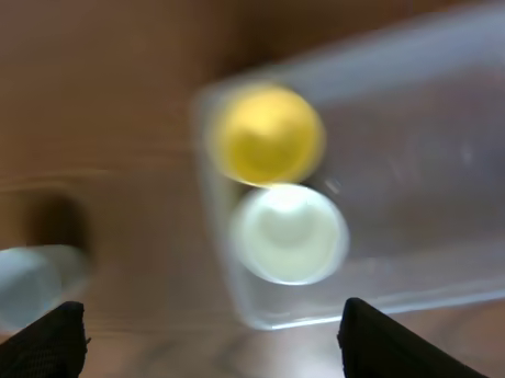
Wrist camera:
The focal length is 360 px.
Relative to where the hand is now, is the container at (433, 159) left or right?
Right
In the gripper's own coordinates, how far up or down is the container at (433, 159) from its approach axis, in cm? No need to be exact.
Down: 5 cm
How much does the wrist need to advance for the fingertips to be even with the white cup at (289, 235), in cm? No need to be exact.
16 cm
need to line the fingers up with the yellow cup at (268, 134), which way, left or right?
Right
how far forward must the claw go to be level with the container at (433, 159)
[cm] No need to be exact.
25 cm
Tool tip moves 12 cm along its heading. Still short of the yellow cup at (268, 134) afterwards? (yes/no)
Yes
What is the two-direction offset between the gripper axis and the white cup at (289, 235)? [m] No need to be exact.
Right: 0.07 m and down: 0.08 m
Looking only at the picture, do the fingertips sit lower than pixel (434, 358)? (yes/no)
No
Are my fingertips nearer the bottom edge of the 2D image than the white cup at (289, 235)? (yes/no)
Yes
